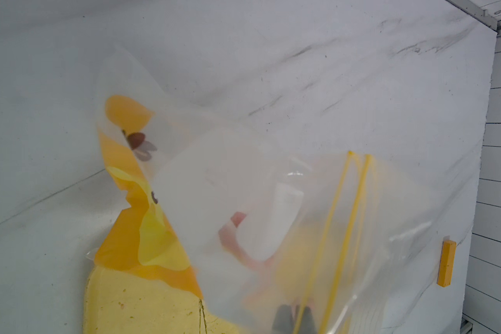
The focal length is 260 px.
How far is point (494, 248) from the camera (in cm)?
65.3
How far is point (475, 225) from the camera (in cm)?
68.8
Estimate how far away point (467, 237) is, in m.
0.641
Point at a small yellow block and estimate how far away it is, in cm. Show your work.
Pixel: (448, 245)
Edge pixels: (443, 287), (450, 240)
Size in the image = √((450 - 443)² + (287 - 240)²) = 48 px
Actual size ≈ 9.6 cm
Depth = focal length × actual size / size in the image = 260 × 9.6 / 48 = 52.0 cm
